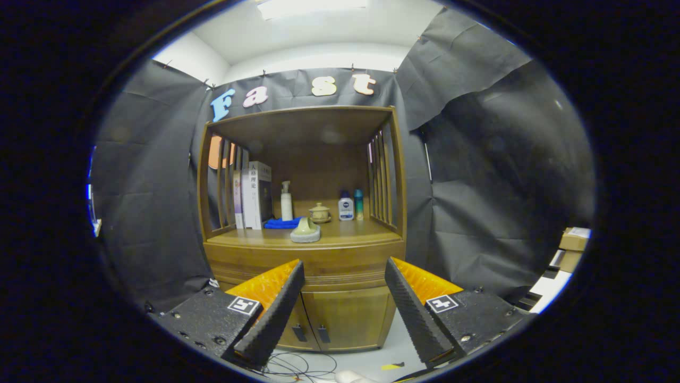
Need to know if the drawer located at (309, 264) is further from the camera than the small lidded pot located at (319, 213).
no
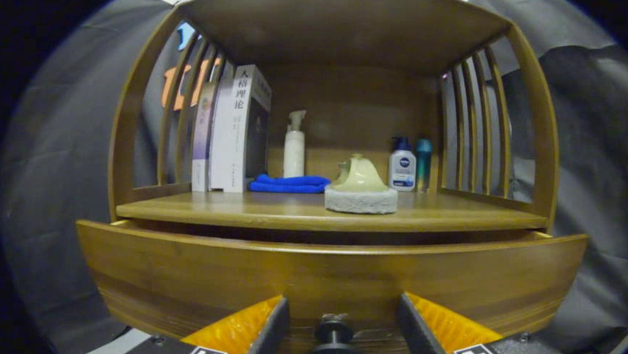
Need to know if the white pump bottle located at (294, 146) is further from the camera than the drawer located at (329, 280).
yes
